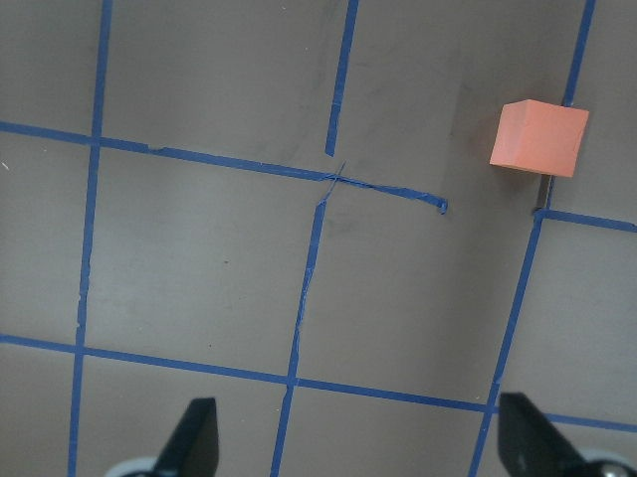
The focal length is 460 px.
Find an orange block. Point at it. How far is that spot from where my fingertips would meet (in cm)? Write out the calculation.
Where the fingertips would meet: pixel (355, 406), depth ≈ 16.0 cm
Orange block: pixel (538, 139), depth ≈ 42.9 cm
Ahead = object depth − fingertip depth = 42.9 − 16.0 = 26.9 cm
Right of the fingertips ≈ 19.2 cm
Down from the fingertips ≈ -15.1 cm
Distance = √(ahead² + right² + down²) = √(26.9² + 19.2² + (-15.1)²) = 36.3 cm
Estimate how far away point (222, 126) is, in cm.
47.9
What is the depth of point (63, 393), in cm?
53.5
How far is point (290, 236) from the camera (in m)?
0.503
